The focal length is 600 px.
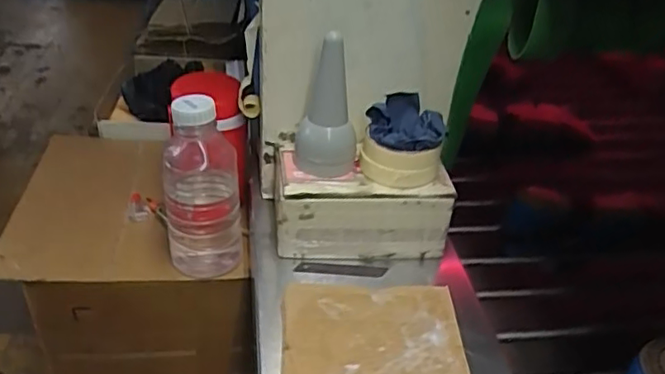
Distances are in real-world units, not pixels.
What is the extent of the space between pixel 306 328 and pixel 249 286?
0.23 m

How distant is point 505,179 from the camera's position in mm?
989

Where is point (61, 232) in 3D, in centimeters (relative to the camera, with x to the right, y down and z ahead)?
(-36.3, 6.1, 80.5)

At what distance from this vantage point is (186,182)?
72.5 cm

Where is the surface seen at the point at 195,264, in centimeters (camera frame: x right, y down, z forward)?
(-18.1, 10.3, 79.4)

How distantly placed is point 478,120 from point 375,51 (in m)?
0.33

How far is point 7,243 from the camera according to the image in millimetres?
758

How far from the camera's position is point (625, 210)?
2.556 feet

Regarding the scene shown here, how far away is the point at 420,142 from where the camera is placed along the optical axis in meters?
0.65

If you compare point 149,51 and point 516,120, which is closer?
point 516,120

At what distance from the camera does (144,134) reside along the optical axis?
3.324 ft

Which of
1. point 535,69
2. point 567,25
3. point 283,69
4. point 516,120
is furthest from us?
point 535,69

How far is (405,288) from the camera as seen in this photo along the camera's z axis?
0.64 m

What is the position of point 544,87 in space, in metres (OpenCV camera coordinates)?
(0.433, -0.202, 1.230)

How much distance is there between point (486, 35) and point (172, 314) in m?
0.53

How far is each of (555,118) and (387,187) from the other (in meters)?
0.52

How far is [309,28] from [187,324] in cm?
42.4

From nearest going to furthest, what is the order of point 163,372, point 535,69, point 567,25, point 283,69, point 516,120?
point 567,25, point 283,69, point 163,372, point 516,120, point 535,69

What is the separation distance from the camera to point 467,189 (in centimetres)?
91.6

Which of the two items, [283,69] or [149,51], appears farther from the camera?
[149,51]

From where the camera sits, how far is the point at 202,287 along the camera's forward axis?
773 mm

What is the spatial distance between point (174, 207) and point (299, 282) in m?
0.19
